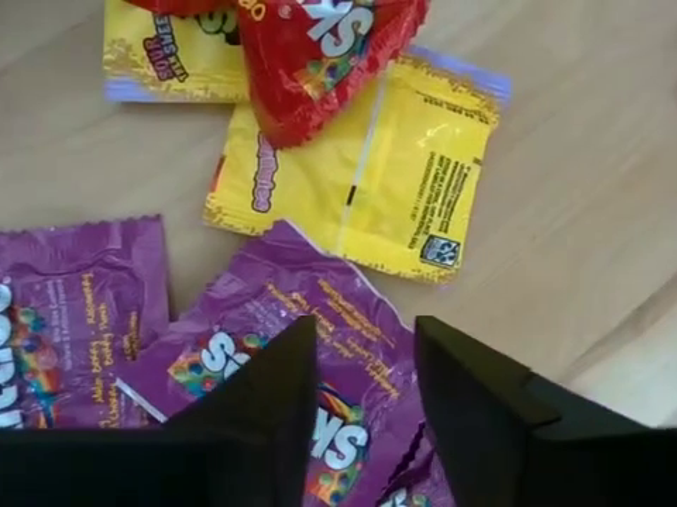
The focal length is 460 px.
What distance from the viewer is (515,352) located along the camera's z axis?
0.170 m

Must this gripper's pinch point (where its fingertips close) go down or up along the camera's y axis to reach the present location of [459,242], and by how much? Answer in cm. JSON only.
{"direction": "up", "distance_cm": 2.4}

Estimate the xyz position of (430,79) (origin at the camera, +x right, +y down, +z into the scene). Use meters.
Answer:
(0.029, -0.055, 0.145)

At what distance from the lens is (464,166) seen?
0.145 meters

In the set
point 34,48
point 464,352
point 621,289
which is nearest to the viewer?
point 464,352

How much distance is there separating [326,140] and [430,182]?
0.114 ft

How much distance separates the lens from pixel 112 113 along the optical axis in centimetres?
13.0

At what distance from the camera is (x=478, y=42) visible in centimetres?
15.7

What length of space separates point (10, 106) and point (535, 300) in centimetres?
18.0

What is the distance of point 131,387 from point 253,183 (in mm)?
69

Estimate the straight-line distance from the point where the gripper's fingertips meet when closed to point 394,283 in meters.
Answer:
0.049

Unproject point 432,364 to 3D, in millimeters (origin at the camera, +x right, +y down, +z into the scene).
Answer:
(19, 22, 92)

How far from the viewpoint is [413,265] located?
145 millimetres

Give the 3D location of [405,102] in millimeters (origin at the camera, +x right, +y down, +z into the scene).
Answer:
(20, -46, 140)

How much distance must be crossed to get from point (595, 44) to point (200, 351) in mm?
173

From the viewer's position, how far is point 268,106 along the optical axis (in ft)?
0.399

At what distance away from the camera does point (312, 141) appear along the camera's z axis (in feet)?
0.442

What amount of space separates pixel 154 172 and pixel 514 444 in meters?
0.118

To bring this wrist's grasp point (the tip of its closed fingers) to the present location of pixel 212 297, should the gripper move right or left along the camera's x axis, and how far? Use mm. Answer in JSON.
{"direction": "left", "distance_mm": 43}

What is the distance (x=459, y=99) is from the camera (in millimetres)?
146

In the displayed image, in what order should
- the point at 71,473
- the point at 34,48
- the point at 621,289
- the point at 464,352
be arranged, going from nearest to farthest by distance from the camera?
1. the point at 71,473
2. the point at 464,352
3. the point at 34,48
4. the point at 621,289

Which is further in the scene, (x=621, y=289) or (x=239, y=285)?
(x=621, y=289)

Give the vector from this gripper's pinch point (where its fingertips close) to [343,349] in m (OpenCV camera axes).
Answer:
(-0.005, 0.008, 0.026)

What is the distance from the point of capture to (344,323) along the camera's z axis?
5.32 inches

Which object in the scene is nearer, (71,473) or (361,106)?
(71,473)
